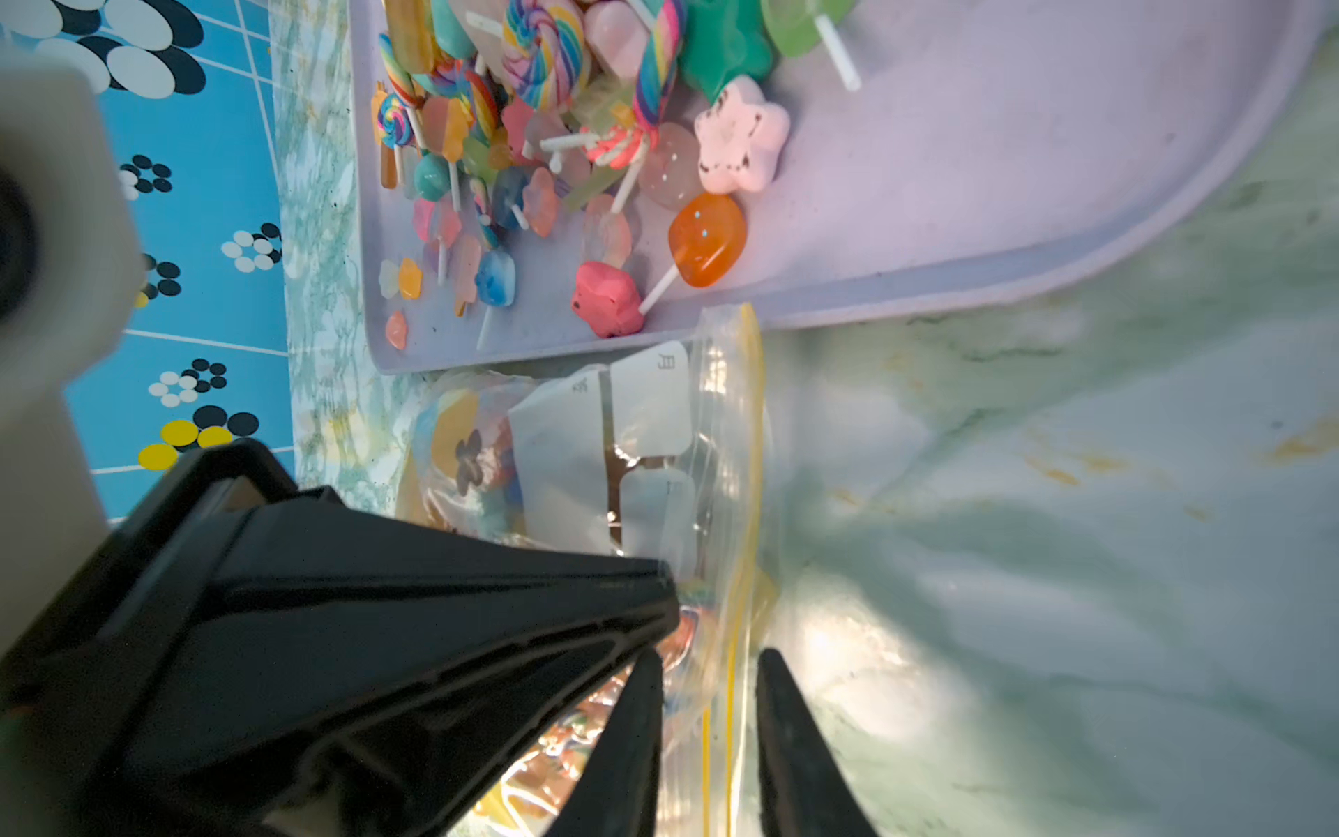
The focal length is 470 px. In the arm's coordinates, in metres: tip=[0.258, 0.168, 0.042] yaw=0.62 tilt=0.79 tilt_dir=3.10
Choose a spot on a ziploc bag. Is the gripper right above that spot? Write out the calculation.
Ziploc bag: at (611, 460)
Where the gripper would land: (785, 614)
Offset right in the picture ≈ -0.035 m
Offset up in the picture ≈ 0.039 m
Picture right, in the arm's axes = (cos(yaw), sin(yaw)) = (cos(0.62), sin(0.62)) = (0.814, 0.581)
Picture up, in the arm's axes = (-sin(yaw), cos(yaw)) = (-0.581, 0.814)
Move = offset right × picture right + offset up × picture up = -0.035 × (0.814, 0.581) + 0.039 × (-0.581, 0.814) = (-0.051, 0.011) m
Goal = tip + move = (0.258, 0.168) + (-0.051, 0.011) = (0.207, 0.179) m
Length of the move = √((-0.051)² + 0.011²) = 0.052 m
Lined up (within 0.02 m)? 0.052 ≥ 0.02, so no
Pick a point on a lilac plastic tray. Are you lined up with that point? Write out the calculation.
Lilac plastic tray: at (1039, 132)
Where the gripper would land: (785, 614)
Offset right in the picture ≈ 0.054 m
Offset up in the picture ≈ 0.098 m
Picture right, in the arm's axes = (cos(yaw), sin(yaw)) = (cos(0.62), sin(0.62)) = (0.814, 0.581)
Picture up, in the arm's axes = (-sin(yaw), cos(yaw)) = (-0.581, 0.814)
Move = offset right × picture right + offset up × picture up = 0.054 × (0.814, 0.581) + 0.098 × (-0.581, 0.814) = (-0.013, 0.111) m
Goal = tip + move = (0.258, 0.168) + (-0.013, 0.111) = (0.245, 0.279) m
Length of the move = √((-0.013)² + 0.111²) = 0.112 m
Lined up (within 0.02 m)? 0.112 ≥ 0.02, so no
